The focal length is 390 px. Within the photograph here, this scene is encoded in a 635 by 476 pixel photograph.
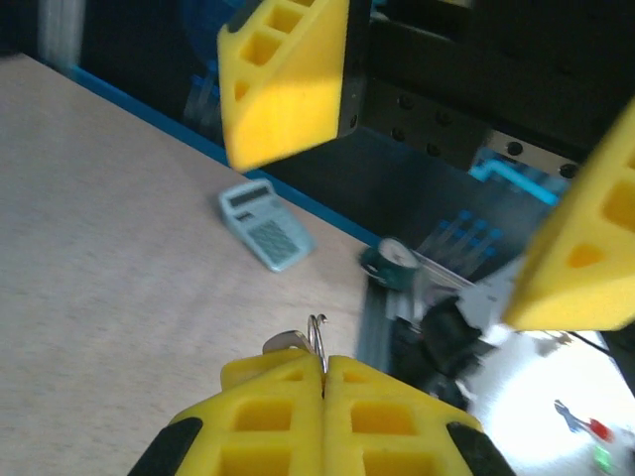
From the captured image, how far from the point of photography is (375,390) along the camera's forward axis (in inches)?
2.88

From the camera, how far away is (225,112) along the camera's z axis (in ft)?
0.32

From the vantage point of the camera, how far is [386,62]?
5.59 inches

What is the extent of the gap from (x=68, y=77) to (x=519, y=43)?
83.0 cm

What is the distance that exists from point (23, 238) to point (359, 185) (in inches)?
20.87

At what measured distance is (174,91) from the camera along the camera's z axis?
72.0 cm

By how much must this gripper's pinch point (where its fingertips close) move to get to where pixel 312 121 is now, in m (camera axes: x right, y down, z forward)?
(-0.003, -0.072, 0.032)

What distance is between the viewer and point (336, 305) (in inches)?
22.99

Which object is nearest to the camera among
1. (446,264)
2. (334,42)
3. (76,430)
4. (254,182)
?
(334,42)

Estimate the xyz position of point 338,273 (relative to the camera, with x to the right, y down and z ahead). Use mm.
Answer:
(35, 59, 639)

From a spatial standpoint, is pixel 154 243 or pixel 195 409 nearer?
pixel 195 409

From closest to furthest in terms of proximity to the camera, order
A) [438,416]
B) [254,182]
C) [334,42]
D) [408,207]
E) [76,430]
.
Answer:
1. [438,416]
2. [334,42]
3. [76,430]
4. [254,182]
5. [408,207]

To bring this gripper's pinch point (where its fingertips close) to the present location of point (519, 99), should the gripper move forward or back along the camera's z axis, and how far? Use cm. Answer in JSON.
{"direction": "forward", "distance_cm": 3.0}

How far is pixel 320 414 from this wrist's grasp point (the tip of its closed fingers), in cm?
2.8

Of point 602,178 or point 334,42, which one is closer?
point 602,178

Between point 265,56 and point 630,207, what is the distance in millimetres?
93

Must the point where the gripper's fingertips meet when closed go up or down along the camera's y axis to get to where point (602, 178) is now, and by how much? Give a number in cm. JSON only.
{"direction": "up", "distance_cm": 4.6}

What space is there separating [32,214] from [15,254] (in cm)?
6.4

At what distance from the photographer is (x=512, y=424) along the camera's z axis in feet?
1.91

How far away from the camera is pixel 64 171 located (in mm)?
524

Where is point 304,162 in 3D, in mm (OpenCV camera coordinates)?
(-26, -145, 744)

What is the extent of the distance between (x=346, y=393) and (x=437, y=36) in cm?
11.6

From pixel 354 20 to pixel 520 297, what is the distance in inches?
3.72

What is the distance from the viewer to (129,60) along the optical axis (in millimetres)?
705

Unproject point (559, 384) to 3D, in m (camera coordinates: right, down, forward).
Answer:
(0.450, 0.274, 0.712)

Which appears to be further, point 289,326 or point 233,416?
point 289,326

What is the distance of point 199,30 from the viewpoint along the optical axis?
64.8 cm
